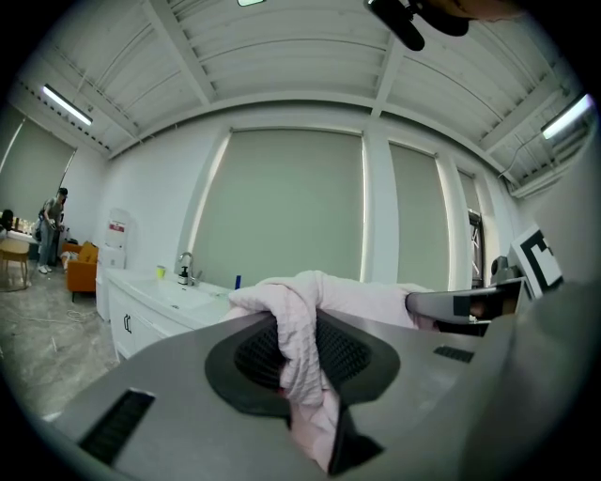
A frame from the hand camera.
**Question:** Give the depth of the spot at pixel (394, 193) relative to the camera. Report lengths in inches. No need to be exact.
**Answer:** approximately 40 in

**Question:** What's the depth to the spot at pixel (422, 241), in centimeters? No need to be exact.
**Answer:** approximately 107 cm

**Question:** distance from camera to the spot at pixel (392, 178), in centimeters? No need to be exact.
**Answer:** approximately 104 cm

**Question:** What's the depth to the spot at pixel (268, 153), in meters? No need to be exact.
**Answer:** approximately 1.31 m

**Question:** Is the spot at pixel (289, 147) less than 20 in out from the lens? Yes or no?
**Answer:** no

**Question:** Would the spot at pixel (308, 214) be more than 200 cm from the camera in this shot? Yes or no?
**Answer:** no

